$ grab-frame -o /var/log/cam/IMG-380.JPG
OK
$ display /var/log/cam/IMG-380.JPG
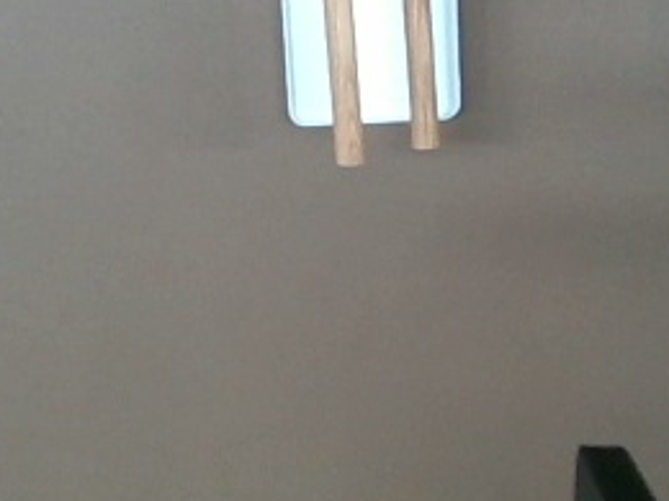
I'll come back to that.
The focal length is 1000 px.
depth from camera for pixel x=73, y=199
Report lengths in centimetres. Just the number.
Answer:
64.5
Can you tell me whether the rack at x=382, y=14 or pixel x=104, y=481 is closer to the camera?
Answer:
rack at x=382, y=14
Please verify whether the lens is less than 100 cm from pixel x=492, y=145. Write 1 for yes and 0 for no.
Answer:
1
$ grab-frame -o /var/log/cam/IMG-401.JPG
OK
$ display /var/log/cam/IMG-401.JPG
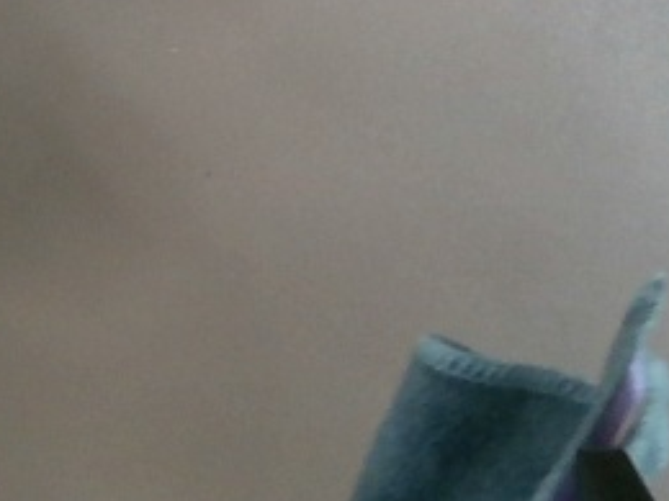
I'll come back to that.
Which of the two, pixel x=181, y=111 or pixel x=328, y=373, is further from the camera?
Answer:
pixel x=328, y=373
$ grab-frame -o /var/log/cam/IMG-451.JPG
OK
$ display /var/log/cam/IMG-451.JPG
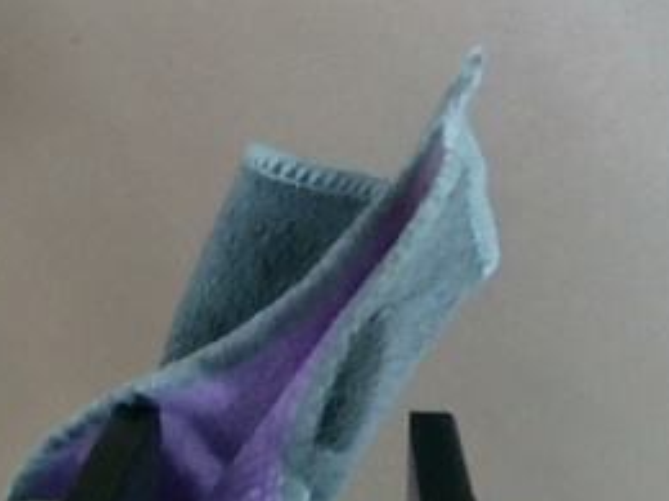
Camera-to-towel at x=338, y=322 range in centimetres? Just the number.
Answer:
15.3
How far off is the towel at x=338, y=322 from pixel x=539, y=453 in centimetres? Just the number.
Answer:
47.1
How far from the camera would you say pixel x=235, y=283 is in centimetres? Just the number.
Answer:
18.2
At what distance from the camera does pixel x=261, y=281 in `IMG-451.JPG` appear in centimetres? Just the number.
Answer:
18.0
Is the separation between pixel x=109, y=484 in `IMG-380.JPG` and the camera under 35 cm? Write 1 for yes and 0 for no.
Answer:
0
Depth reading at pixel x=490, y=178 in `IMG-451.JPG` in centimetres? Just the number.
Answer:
50.1
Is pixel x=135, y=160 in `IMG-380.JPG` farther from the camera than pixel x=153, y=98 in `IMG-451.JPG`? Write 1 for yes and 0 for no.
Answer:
1
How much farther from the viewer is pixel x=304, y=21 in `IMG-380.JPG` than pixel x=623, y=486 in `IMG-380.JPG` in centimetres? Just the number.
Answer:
45.9
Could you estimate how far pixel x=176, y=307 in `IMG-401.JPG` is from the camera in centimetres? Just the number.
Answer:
50.0
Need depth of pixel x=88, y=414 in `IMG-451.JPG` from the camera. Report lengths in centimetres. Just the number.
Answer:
16.4
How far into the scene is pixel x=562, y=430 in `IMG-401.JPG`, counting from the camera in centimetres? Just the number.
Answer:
20.8
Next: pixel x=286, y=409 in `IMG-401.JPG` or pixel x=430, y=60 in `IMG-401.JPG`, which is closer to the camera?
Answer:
pixel x=430, y=60 in `IMG-401.JPG`
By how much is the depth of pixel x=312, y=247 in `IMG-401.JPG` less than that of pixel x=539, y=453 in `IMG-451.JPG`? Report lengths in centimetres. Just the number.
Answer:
10.7
